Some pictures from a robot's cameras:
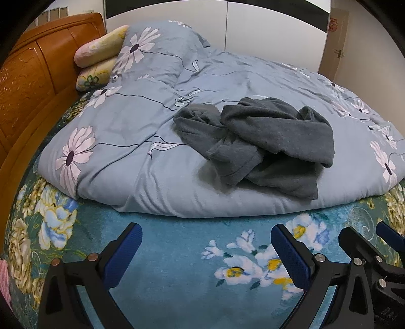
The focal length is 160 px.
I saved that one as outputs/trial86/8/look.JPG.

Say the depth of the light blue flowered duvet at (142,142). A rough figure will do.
The light blue flowered duvet at (142,142) lies at roughly 316 mm from the camera.
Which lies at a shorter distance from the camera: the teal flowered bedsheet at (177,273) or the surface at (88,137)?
Comparing how far the teal flowered bedsheet at (177,273) and the surface at (88,137) are from the camera, the nearer is the teal flowered bedsheet at (177,273).
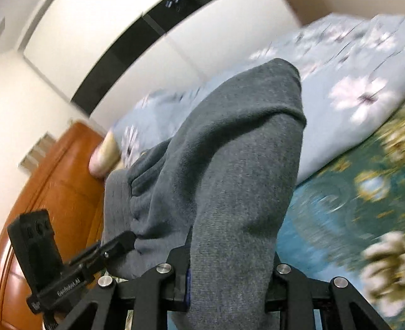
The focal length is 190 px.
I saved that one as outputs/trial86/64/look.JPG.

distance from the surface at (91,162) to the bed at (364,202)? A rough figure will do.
Going straight from the surface at (91,162) to the bed at (364,202) covers 1433 mm.
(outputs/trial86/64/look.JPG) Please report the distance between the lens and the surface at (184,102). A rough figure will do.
Seen from the camera, the surface at (184,102) lies at a depth of 1226 mm.
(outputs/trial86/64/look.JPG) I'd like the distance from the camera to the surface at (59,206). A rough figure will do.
The camera depth at the surface at (59,206) is 896 mm.
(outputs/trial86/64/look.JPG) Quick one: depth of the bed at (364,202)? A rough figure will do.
From where the picture was taken, the bed at (364,202) is about 285 mm away.
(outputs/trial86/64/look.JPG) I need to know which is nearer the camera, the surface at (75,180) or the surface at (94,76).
Of the surface at (94,76) and the surface at (75,180), the one nearer the lens is the surface at (75,180).
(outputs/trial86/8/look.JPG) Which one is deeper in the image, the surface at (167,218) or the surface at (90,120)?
Given the surface at (90,120) and the surface at (167,218), the farther one from the lens is the surface at (90,120).
